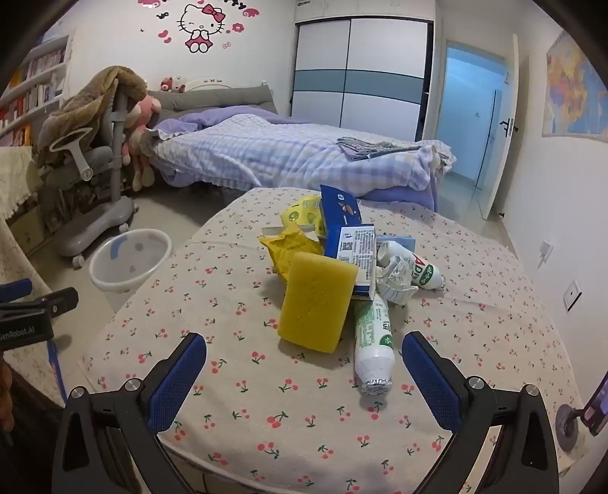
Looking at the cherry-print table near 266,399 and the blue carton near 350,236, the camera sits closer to the cherry-print table.
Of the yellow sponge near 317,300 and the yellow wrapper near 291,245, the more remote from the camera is the yellow wrapper.
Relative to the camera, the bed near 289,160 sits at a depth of 26.7 in.
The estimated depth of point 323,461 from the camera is 5.3 in.
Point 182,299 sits 10.5 in from the camera.
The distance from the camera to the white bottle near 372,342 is 7.9 in.
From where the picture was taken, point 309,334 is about 8.4 in away.
